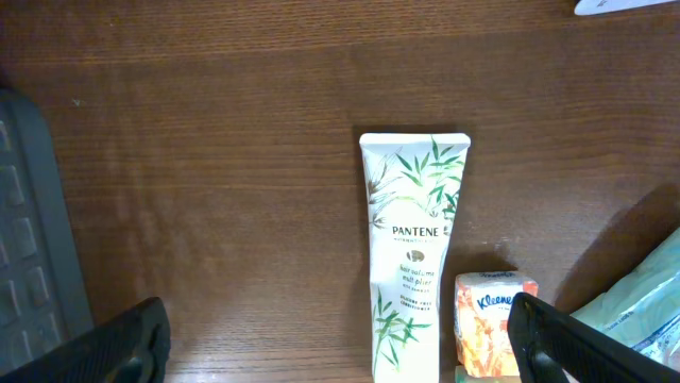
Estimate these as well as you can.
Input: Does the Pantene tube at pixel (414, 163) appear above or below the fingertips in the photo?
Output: The Pantene tube at pixel (414, 163) appears above the fingertips in the photo.
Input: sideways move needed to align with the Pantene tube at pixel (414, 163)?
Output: 5.1 cm to the right or so.
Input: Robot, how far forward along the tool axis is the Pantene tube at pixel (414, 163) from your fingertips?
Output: Close to 15.3 cm.
